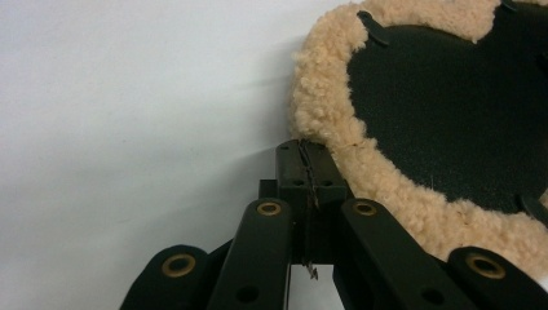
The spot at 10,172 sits ten centimetres from the camera.
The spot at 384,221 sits six centimetres from the camera.
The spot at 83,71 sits twelve centimetres from the camera.
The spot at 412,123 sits twelve centimetres from the camera.
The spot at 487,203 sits ten centimetres from the camera.
